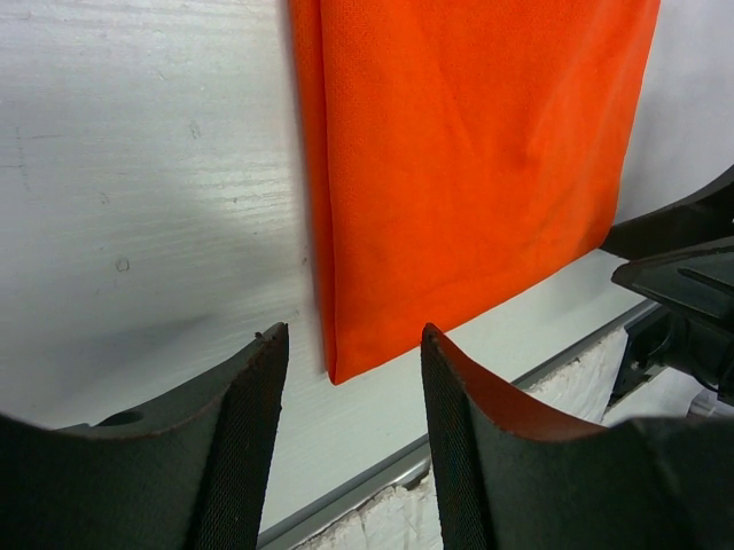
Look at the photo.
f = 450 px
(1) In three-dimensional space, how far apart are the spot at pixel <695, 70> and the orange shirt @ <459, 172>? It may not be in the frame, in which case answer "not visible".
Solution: 28.4 centimeters
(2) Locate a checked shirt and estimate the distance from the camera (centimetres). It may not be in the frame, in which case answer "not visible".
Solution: not visible
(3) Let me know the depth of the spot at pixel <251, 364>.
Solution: 10.7 centimeters
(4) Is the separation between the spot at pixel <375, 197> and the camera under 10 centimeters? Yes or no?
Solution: No
